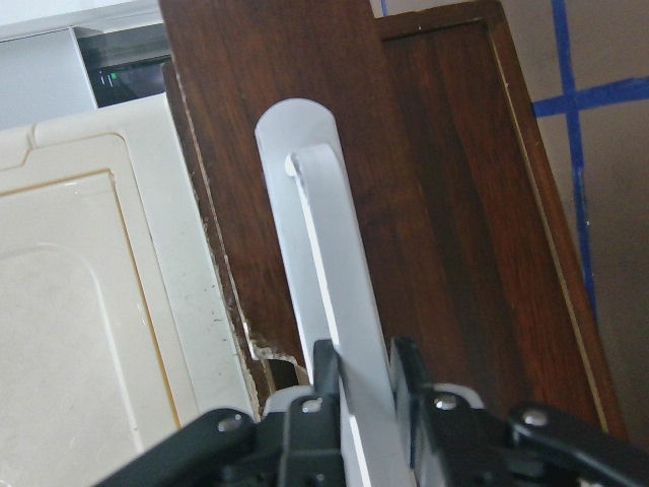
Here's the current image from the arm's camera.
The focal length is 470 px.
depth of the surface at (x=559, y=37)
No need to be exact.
About 10 inches from the camera.
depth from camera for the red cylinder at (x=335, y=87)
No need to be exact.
No red cylinder in view, so I can't say.
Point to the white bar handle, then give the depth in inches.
(x=331, y=253), 6 inches
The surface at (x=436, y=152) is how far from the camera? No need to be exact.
The surface at (x=436, y=152) sits about 11 inches away.
